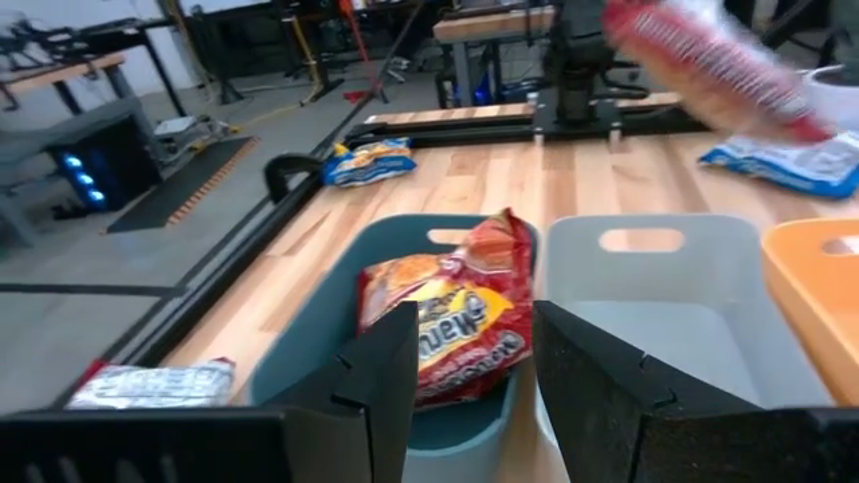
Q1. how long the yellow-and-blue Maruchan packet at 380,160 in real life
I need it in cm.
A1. 13.1cm

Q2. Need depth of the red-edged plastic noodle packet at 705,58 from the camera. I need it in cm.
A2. 26.4cm

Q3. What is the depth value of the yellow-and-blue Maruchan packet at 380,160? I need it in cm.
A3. 60.9cm

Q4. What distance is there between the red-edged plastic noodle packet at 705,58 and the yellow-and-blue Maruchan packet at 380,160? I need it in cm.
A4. 42.1cm

